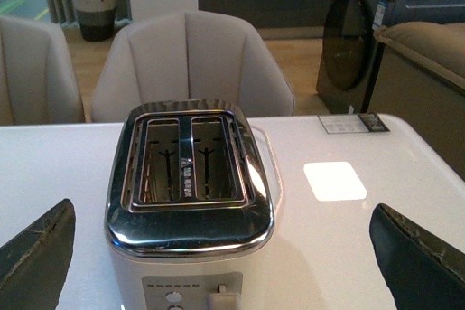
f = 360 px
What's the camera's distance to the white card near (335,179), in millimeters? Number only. 633
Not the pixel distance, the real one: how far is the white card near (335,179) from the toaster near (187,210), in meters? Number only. 0.413
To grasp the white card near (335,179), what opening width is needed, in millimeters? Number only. 94
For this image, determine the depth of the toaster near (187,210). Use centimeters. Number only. 31.0
